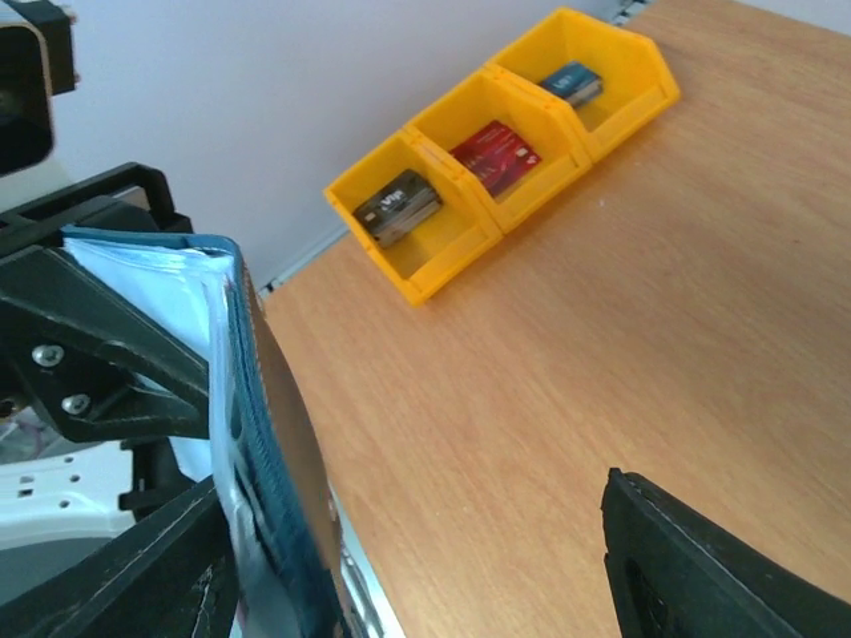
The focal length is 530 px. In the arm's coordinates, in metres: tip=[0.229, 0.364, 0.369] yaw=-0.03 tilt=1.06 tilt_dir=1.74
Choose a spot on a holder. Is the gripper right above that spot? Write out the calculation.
Holder: pixel (253, 439)
Going straight down, the gripper lands at: (591, 613)
Offset right in the image ≈ -0.017 m
Offset up in the image ≈ 0.003 m
Image right, in the arm's axes = (cos(yaw), sin(yaw)) = (cos(-0.03), sin(-0.03)) = (1.000, -0.030)
Image up, in the arm's axes = (-sin(yaw), cos(yaw)) = (0.030, 1.000)
Move = offset right · image right + offset up · image up = -0.017 · (1.000, -0.030) + 0.003 · (0.030, 1.000) = (-0.017, 0.004) m
New position = tip + move = (0.229, 0.364) + (-0.017, 0.004) = (0.212, 0.368) m
Distance to move = √((-0.017)² + 0.004²) = 0.017 m
Lined up (within 0.02 m)? 0.017 < 0.02, so yes
